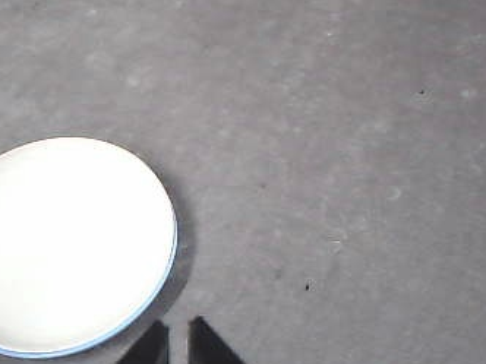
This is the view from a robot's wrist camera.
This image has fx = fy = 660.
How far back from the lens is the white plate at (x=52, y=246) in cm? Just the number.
54
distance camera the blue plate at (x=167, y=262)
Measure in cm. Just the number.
52
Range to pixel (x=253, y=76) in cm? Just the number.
67
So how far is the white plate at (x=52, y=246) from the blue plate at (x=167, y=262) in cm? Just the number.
10
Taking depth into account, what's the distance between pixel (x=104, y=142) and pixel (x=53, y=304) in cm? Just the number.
18
